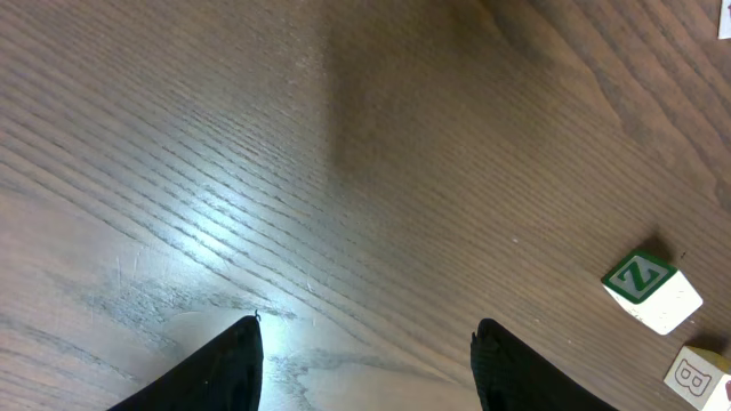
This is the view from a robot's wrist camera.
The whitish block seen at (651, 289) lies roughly 0.192 meters from the fingertips.
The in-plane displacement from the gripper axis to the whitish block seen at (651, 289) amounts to 0.158 meters right and 0.059 meters down.
